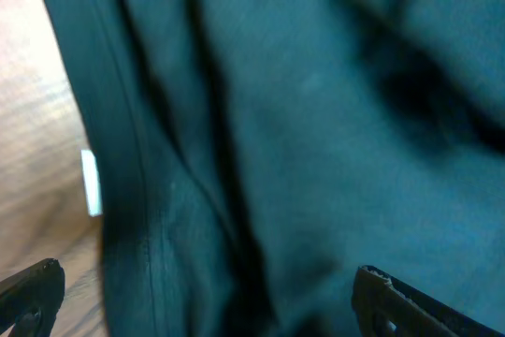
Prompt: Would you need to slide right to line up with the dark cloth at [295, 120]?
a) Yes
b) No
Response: a

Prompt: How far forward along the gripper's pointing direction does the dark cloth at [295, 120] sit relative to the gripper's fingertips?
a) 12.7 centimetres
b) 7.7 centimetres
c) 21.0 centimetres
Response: b

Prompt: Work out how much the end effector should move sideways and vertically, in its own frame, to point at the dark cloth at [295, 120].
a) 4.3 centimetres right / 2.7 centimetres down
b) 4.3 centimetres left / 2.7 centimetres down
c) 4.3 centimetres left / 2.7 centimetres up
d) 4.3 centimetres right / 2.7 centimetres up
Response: d

